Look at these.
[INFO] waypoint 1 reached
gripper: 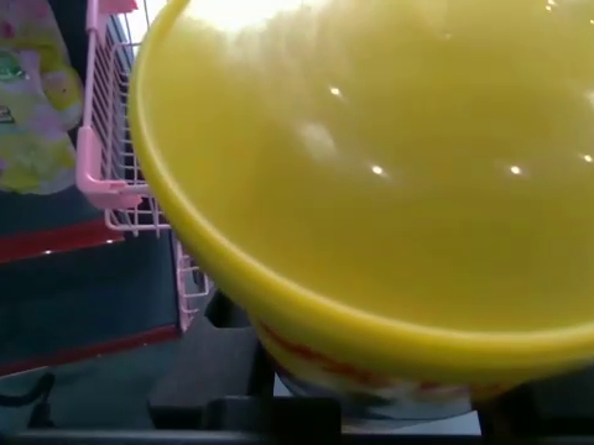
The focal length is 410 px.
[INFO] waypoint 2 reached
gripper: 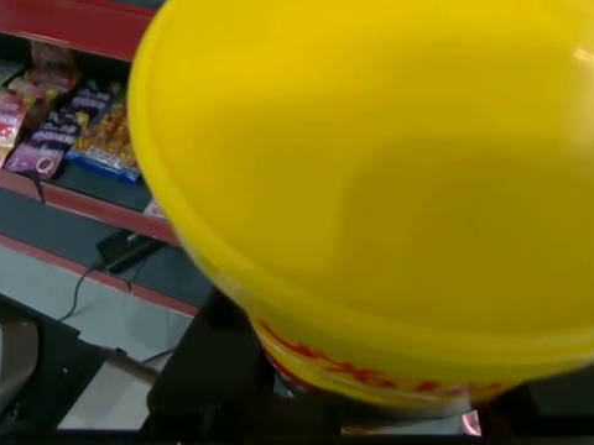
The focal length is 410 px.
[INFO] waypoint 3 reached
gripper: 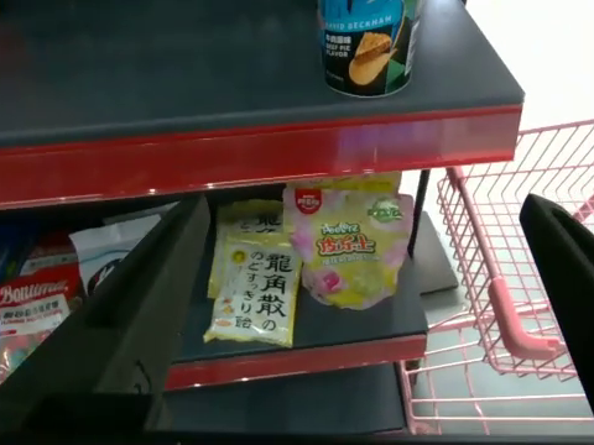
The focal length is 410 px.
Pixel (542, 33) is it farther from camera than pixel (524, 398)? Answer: Yep
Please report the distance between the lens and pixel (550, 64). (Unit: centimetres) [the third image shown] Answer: 200.9 centimetres
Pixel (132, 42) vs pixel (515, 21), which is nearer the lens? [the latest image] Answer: Pixel (132, 42)
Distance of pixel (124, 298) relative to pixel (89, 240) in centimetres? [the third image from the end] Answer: 38.5 centimetres
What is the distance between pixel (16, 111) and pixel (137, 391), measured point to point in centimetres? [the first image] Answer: 69.6 centimetres
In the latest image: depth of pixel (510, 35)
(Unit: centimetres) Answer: 217.8 centimetres
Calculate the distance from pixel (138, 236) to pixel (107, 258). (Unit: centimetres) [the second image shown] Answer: 9.9 centimetres
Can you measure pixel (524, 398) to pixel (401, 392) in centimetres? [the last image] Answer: 32.8 centimetres
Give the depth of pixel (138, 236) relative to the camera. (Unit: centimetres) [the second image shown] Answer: 116.0 centimetres
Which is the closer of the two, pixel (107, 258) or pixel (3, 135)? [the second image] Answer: Pixel (3, 135)
